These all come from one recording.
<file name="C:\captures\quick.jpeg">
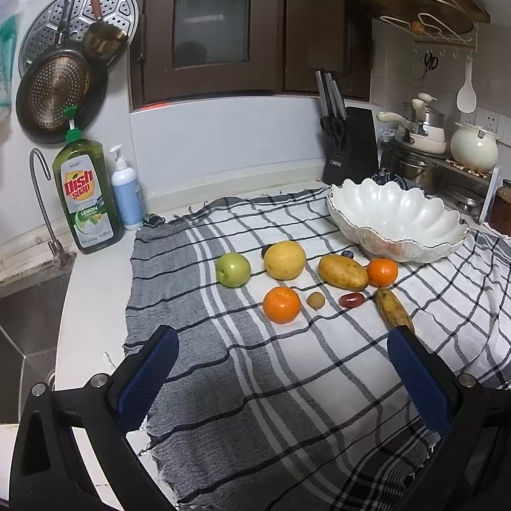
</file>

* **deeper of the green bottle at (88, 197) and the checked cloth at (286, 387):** The green bottle
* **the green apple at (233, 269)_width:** 48 millimetres
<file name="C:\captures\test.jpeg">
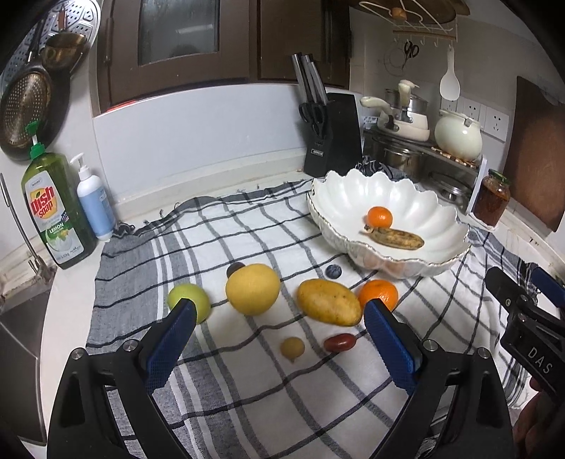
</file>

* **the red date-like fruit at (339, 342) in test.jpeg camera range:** 194 millimetres
